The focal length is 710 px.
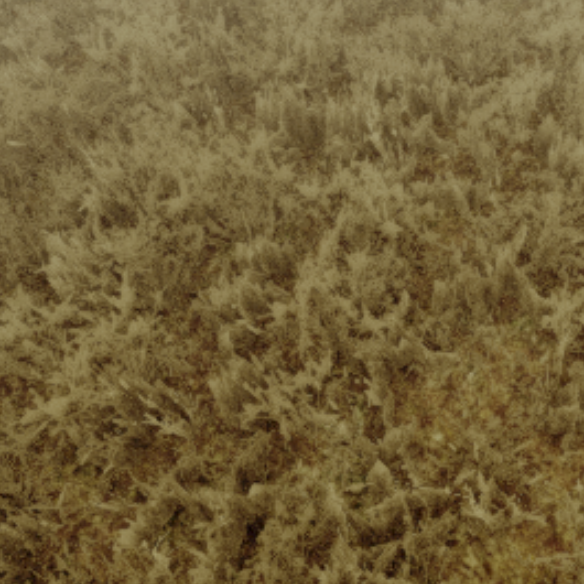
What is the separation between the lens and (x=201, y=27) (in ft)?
15.2

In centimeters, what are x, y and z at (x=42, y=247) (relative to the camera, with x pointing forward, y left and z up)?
(424, 132, 27)

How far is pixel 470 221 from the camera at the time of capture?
3823 millimetres

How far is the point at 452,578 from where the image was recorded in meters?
2.90

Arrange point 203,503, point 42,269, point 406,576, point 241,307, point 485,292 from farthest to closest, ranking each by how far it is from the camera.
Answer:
point 42,269 → point 241,307 → point 485,292 → point 203,503 → point 406,576

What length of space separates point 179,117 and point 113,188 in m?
0.89

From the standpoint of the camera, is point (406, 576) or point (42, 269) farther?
point (42, 269)

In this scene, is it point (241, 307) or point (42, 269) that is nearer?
point (241, 307)

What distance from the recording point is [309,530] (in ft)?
10.4

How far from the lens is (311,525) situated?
3.17 m

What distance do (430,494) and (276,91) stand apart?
2717mm

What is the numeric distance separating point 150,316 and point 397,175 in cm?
147

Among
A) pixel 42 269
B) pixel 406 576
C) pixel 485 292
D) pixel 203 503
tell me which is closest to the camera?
pixel 406 576

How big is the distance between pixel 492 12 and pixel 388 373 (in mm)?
2536

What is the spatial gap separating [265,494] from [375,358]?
2.39 feet

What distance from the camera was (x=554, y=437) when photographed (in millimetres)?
3083

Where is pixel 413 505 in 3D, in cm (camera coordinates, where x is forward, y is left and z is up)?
(306, -54, -90)

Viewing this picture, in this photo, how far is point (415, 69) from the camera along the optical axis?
4186 mm

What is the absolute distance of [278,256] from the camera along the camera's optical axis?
3875 millimetres

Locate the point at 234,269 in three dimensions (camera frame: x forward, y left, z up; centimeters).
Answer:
(405, 28, 14)

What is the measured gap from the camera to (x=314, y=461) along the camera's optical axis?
332 cm

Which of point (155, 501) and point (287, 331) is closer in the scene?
point (155, 501)

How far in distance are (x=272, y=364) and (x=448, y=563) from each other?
46.0 inches
